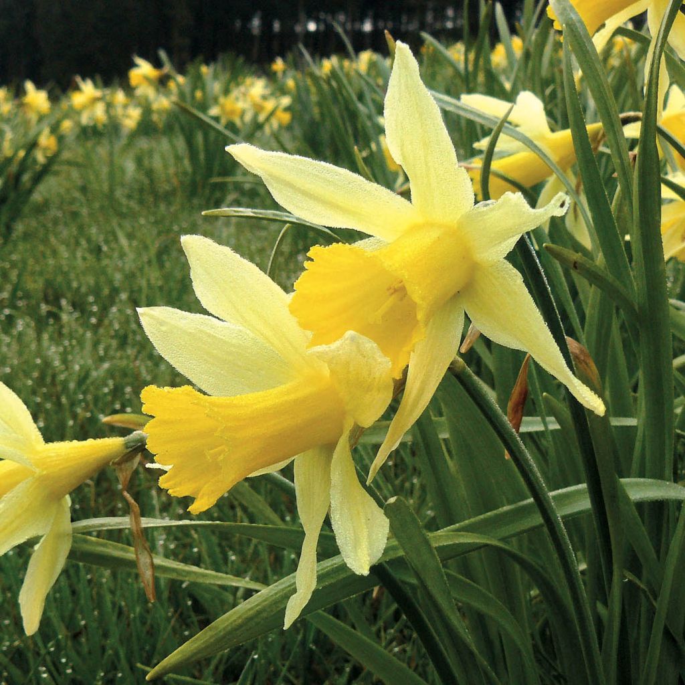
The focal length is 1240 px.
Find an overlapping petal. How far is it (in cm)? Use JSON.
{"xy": [327, 192], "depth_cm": 17.7}
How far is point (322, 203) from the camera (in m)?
0.177
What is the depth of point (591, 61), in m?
0.196
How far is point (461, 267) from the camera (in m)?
0.175
